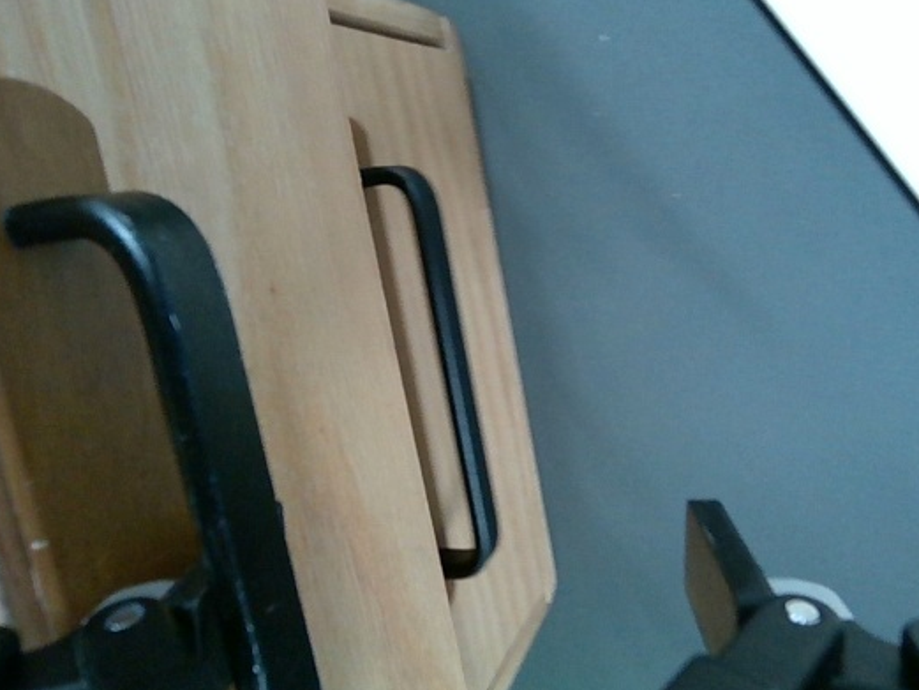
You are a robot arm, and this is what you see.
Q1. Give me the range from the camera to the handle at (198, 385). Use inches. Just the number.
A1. 4.3

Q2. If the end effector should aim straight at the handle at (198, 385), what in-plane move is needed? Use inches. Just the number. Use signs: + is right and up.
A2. -1.7, +1.6

